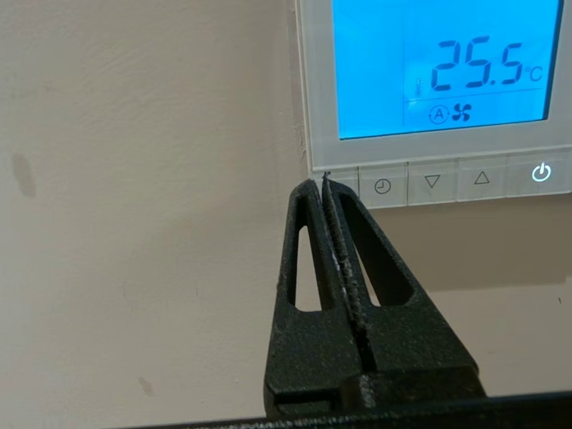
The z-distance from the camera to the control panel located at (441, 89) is 114 millimetres.
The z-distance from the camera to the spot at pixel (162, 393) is 174 millimetres.
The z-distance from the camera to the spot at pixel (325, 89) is 115 millimetres.
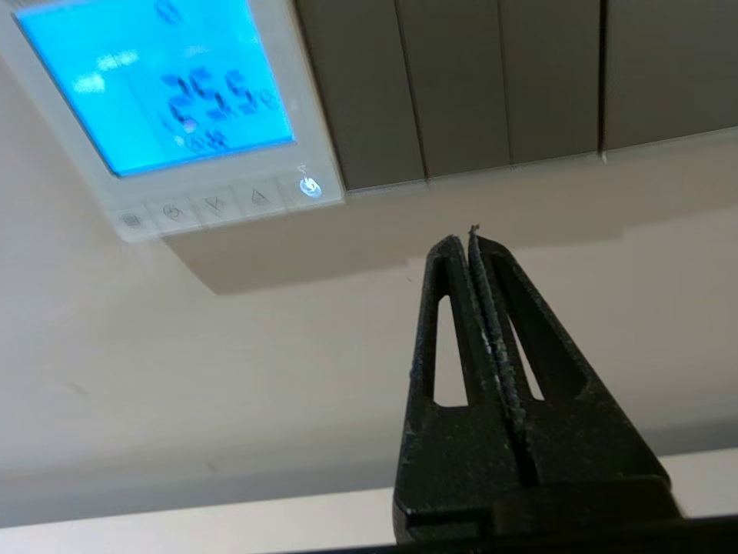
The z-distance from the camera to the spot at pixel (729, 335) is 220 millimetres.
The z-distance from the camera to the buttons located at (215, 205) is 168 millimetres.
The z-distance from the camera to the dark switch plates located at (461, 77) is 140 millimetres.
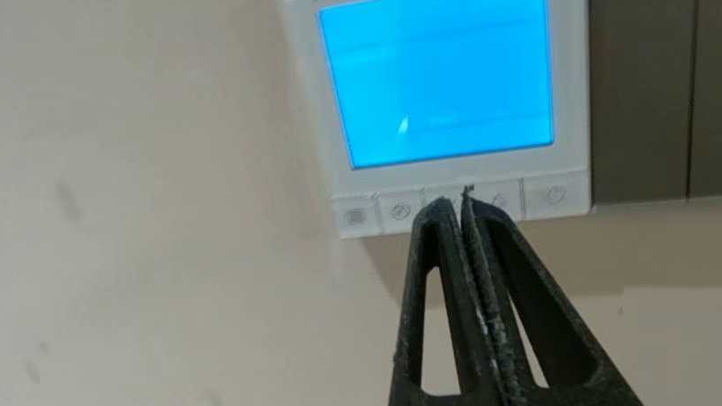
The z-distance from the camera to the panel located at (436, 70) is 166 millimetres.
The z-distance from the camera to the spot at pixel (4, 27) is 199 millimetres.
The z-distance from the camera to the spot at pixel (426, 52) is 165 millimetres.
